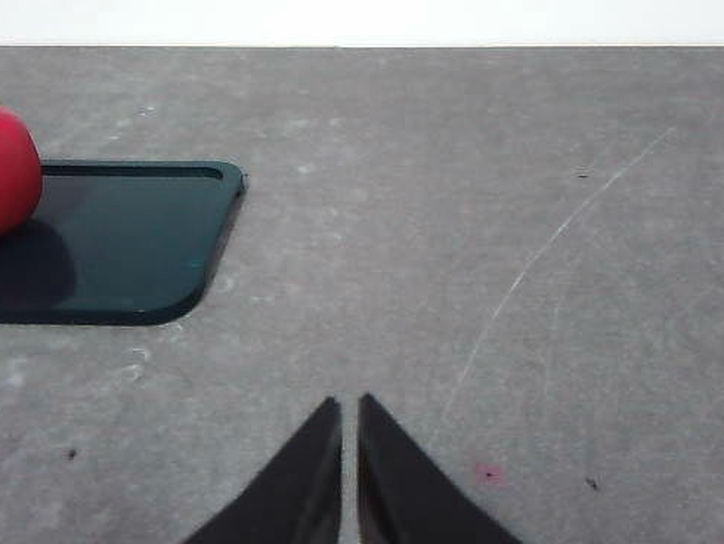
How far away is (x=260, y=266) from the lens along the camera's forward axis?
356 mm

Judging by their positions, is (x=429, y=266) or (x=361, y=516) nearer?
(x=361, y=516)

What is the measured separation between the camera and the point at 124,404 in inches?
10.85

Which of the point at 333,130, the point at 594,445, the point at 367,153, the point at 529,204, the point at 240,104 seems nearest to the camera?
the point at 594,445

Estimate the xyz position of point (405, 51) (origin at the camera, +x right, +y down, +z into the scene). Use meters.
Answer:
(0.044, -0.221, 0.664)

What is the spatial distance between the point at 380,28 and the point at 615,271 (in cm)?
41.0

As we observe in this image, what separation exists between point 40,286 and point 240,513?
29.3 centimetres

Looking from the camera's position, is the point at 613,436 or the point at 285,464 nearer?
the point at 285,464

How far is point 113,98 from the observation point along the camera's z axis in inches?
21.93

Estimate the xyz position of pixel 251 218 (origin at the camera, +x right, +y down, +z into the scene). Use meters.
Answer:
(-0.066, -0.033, 0.398)

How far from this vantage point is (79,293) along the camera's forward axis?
0.329 metres

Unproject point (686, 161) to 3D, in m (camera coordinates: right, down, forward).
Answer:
(0.220, -0.075, 0.459)

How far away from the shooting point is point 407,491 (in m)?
0.087

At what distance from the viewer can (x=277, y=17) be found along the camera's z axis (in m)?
0.657

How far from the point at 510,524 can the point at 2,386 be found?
214 millimetres

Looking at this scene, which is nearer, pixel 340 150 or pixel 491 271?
pixel 491 271

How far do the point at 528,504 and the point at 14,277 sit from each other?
0.888ft

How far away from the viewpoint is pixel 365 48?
669mm

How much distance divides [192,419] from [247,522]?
0.652 feet

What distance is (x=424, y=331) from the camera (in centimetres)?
31.4

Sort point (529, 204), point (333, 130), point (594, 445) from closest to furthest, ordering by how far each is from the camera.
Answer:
point (594, 445) → point (529, 204) → point (333, 130)

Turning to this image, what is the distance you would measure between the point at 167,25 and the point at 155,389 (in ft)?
1.621

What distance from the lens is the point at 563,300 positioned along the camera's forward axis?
0.333 metres
